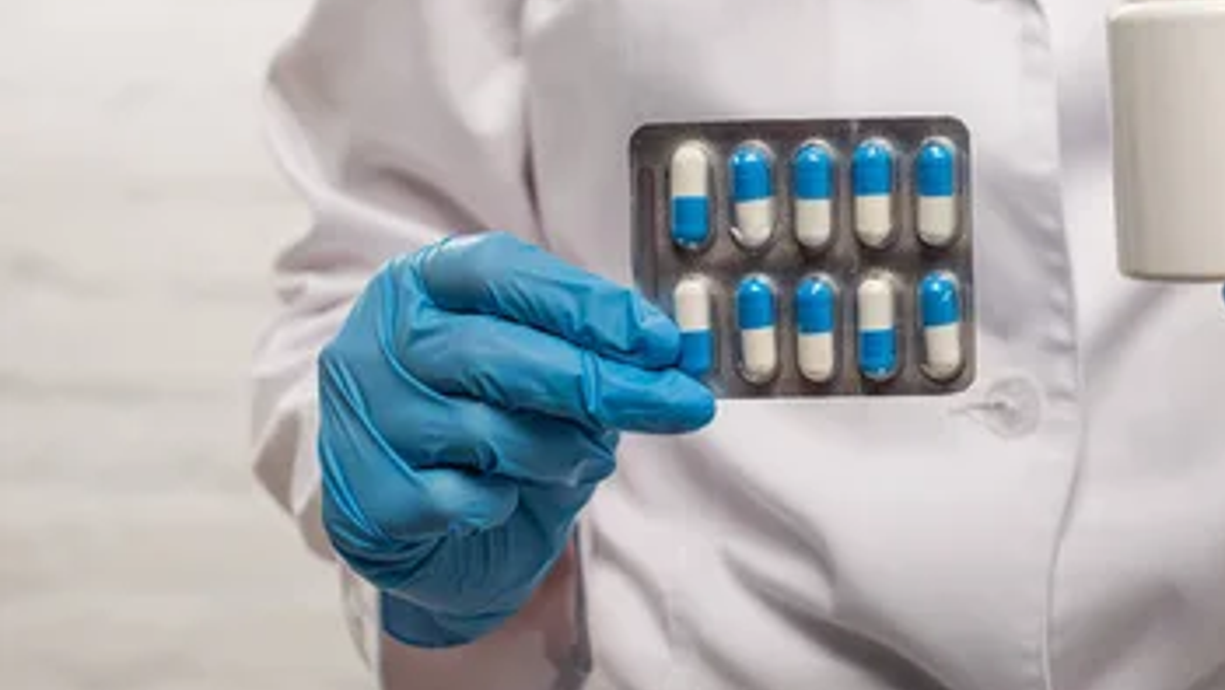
In this image, which is closer: the spot at (988,411) or the white pill bottle at (1223,99)? Tell me briefly.
Answer:
Looks like the white pill bottle at (1223,99).
Along the viewing direction, how far away is the blister pack at (810,253)? Answer in a sentence.
Answer:
I'd estimate 37 in.
Quick one: depth of the spot at (988,499)? Tell me briefly.
Answer:
Maybe 40 in.
What's the camera depth reading for the spot at (596,621)? Tell me briefly.
Answer:
Somewhere near 42 in.
please estimate depth for the spot at (505,15)
Answer in a sentence.
Answer:
I'd say 43 in.
